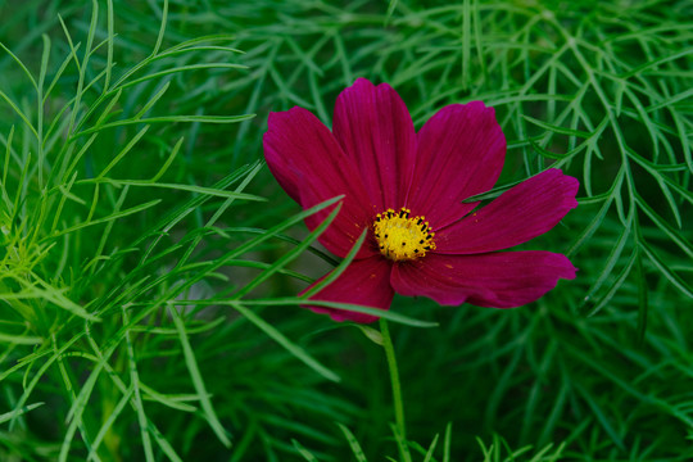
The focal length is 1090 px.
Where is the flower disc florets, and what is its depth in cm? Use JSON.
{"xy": [402, 235], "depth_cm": 23.9}
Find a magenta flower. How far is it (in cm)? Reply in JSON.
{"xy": [419, 202], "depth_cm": 25.3}
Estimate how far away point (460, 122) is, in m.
0.248
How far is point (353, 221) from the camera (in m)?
0.243
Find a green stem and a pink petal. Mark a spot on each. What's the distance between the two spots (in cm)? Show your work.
Green stem: pixel (394, 383), depth ≈ 22.8 cm
Pink petal: pixel (483, 277), depth ≈ 22.9 cm
Gap across the image ≈ 2.9 cm
Depth gap = 22.9 - 22.8 = 0.1 cm
Total distance = √(gap across the image² + depth gap²) = √(2.9² + 0.1²) = 2.9 cm
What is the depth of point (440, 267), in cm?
23.9
